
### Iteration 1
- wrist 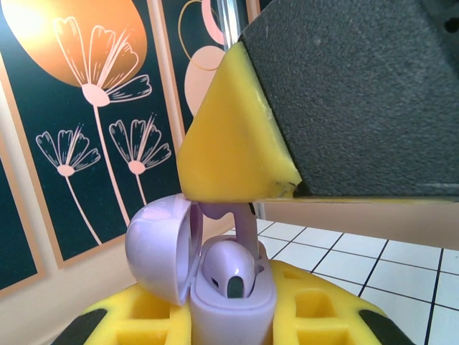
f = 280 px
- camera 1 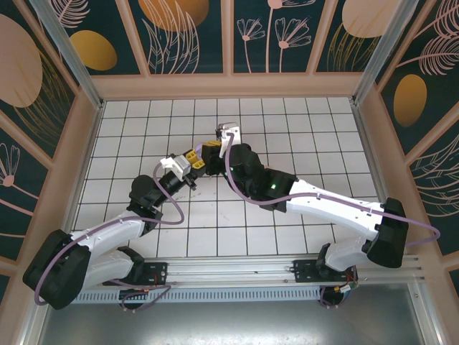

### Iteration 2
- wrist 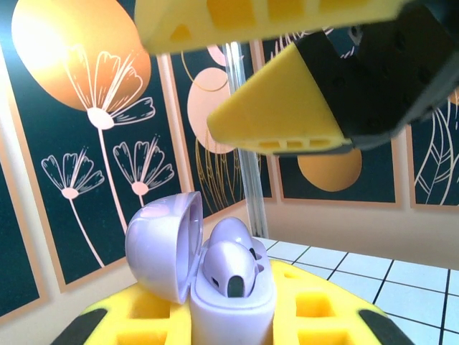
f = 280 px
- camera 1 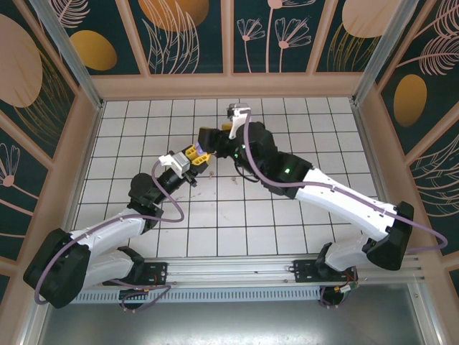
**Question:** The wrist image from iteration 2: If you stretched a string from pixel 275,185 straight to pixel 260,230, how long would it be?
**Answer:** It comes to 16.5 cm.

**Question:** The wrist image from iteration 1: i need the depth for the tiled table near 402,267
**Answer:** It's 53.8 cm away.

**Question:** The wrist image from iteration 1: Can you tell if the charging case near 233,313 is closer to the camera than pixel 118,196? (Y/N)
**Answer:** Y

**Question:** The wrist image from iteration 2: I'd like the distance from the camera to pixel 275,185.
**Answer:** 89.2 cm from the camera.

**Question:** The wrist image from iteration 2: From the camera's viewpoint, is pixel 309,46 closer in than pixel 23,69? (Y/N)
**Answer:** Y

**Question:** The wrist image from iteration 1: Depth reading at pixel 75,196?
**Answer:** Somewhere near 54.3 cm.

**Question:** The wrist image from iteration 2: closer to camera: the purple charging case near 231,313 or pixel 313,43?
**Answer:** The nearer one is the purple charging case near 231,313.

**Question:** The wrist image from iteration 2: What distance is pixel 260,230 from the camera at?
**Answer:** Estimated at 94.3 cm.

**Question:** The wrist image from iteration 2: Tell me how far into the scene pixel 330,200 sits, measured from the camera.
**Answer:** Maybe 78.3 cm.

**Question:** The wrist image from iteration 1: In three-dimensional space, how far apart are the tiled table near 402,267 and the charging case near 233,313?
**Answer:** Approximately 60.4 cm.

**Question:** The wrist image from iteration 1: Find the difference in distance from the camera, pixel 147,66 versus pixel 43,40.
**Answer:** Just about 15.8 cm.

